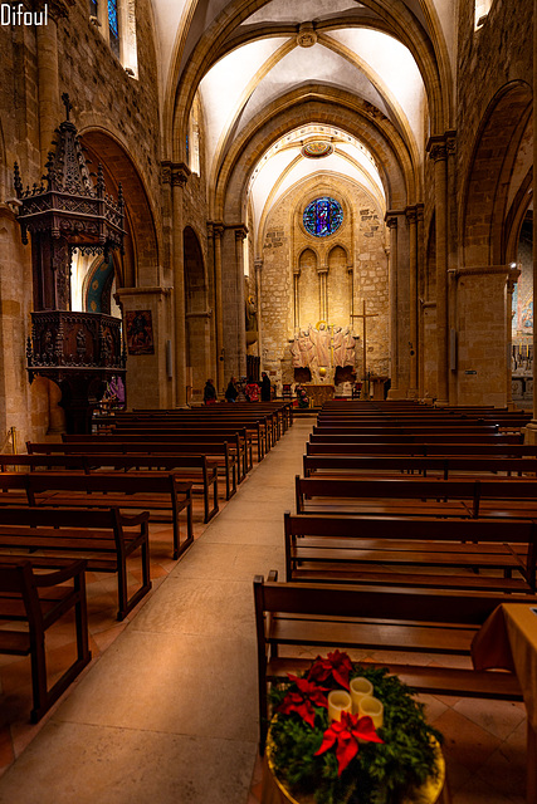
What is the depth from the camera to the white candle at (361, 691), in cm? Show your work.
Opposite edges: (354, 677), (357, 713)
Real size across the view ≈ 9.3 cm
Size in the image = sqrt((357 - 354)^2 + (713 - 677)^2) = 36 px
Focal length ≈ 470 px
Distance = focal length * real size / size in the image = 470 * 9.3 / 36 = 121.4 cm
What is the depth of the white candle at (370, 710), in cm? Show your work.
Opposite edges: (376, 698), (376, 729)
Real size across the view ≈ 7.6 cm
Size in the image = 729 - 698 = 31 px
Distance = focal length * real size / size in the image = 470 * 7.6 / 31 = 115.2 cm
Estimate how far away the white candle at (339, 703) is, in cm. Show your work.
Opposite edges: (338, 689), (338, 721)
Real size across the view ≈ 7.8 cm
Size in the image = 721 - 689 = 32 px
Distance = focal length * real size / size in the image = 470 * 7.8 / 32 = 114.6 cm
